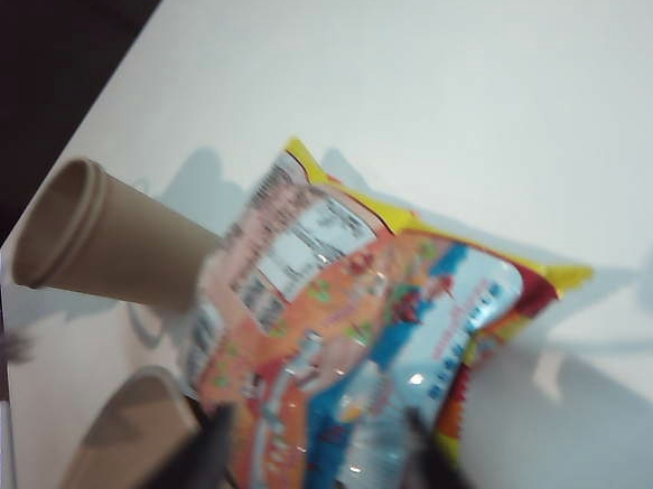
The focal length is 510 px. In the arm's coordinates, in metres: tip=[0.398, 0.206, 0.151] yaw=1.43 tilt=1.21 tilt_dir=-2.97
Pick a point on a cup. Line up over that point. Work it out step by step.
Cup: at (95, 236)
Going straight down, the gripper lands at: (547, 471)
Offset right in the image ≈ -0.174 m
Offset up in the image ≈ 0.104 m
Image right, in the arm's axes = (cos(yaw), sin(yaw)) = (cos(1.43), sin(1.43)) = (0.140, 0.990)
Image up, in the arm's axes = (-sin(yaw), cos(yaw)) = (-0.990, 0.140)
Move = offset right * image right + offset up * image up = -0.174 * (0.140, 0.990) + 0.104 * (-0.990, 0.140) = (-0.127, -0.158) m
Goal = tip + move = (0.398, 0.206) + (-0.127, -0.158) = (0.271, 0.048) m
Distance to move = sqrt((-0.127)^2 + (-0.158)^2) = 0.203 m
Lined up already (within 0.02 m)? 0.203 >= 0.02, so no
